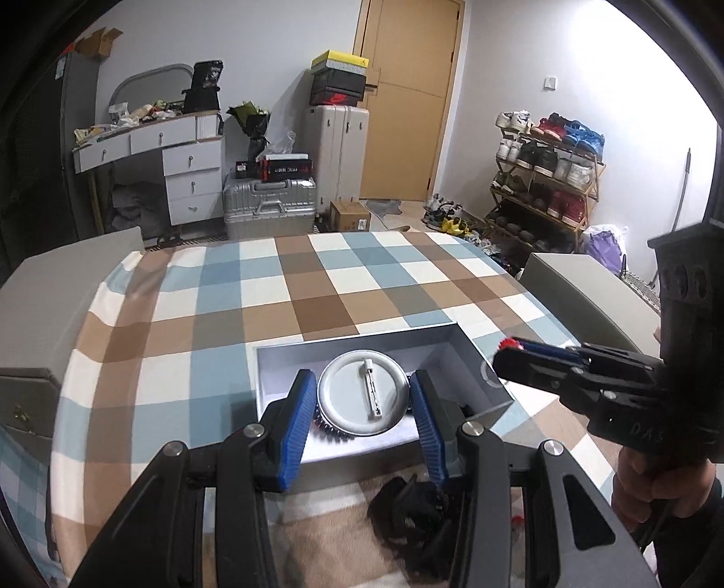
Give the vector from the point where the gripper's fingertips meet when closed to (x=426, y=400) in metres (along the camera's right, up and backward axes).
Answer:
(0.023, 0.002, 0.036)

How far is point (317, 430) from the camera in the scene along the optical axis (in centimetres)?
21.5

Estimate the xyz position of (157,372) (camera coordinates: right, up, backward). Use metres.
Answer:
(-0.215, -0.066, -0.228)

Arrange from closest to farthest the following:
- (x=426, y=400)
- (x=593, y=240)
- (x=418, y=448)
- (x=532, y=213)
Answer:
1. (x=426, y=400)
2. (x=418, y=448)
3. (x=593, y=240)
4. (x=532, y=213)

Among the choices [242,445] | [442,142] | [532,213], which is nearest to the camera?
[242,445]

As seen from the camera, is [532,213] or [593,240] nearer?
[593,240]

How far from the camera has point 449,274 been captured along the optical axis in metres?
0.460

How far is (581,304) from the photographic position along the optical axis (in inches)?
15.41

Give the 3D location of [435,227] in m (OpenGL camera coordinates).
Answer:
(0.477, 0.540, -1.746)

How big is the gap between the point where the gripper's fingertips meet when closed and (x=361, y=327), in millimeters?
197

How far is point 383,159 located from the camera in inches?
80.40

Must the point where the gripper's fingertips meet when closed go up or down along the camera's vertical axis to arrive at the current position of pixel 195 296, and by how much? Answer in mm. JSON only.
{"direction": "up", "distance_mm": 51}

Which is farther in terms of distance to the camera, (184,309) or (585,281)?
(585,281)

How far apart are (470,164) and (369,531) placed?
2415mm

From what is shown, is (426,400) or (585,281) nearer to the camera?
(426,400)

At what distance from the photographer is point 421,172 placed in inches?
88.01

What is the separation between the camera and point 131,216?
120.0cm

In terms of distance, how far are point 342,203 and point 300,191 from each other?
0.328 meters

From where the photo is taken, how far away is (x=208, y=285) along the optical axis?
35.3cm

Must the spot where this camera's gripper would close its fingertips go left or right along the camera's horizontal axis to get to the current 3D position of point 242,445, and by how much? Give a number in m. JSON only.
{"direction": "left", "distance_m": 0.034}

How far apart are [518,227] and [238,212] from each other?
5.066ft

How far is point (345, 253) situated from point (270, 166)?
99.5cm

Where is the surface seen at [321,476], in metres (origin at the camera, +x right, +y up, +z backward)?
(-0.026, -0.108, -0.155)

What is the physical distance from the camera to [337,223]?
1.456 meters

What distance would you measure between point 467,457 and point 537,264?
0.545 meters

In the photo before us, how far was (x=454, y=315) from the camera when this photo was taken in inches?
14.54

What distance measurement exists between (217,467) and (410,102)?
245.2 centimetres
